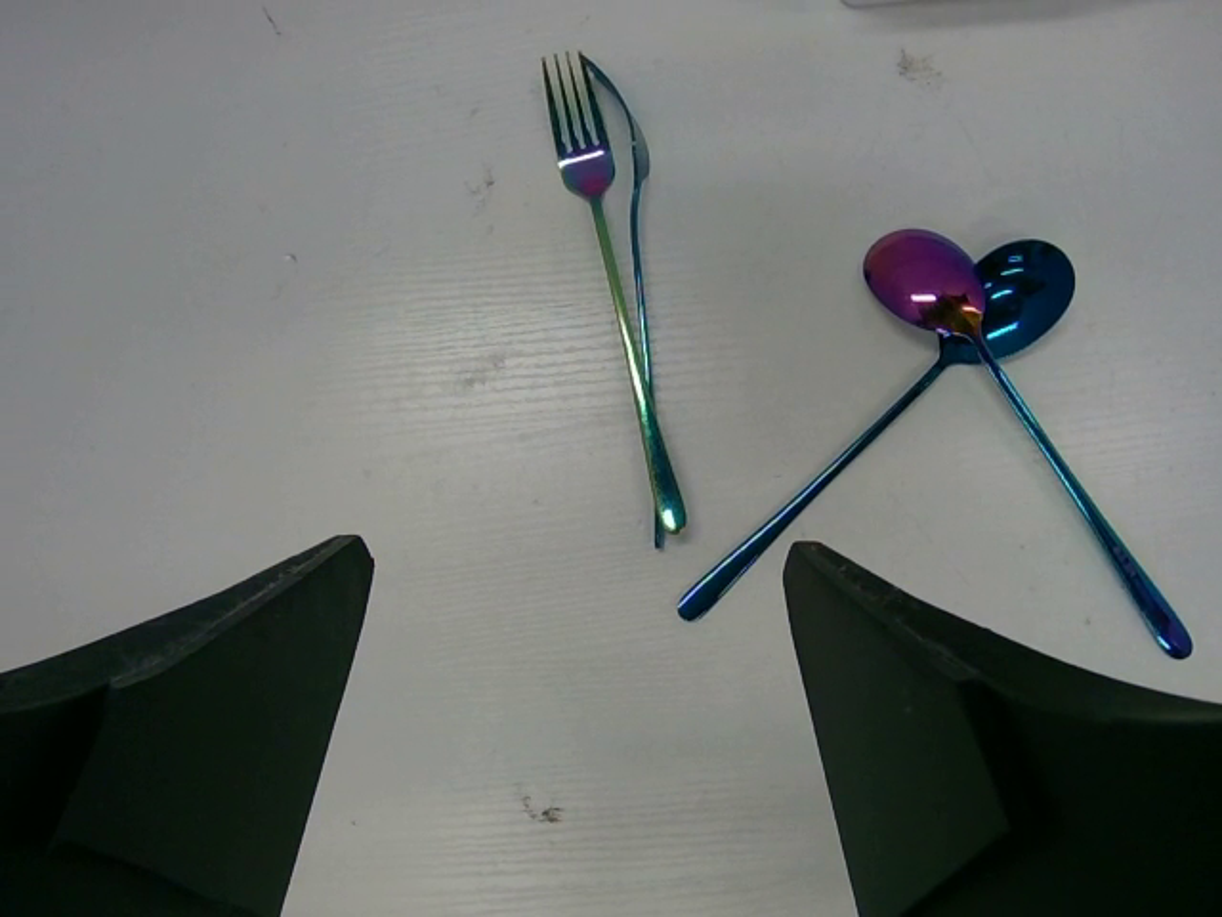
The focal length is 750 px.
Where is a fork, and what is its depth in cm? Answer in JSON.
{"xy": [579, 132], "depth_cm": 32.4}
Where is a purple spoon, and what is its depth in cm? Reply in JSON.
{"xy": [919, 272], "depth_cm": 30.0}
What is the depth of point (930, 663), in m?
0.085
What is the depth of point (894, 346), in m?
0.314
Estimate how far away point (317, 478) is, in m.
0.328
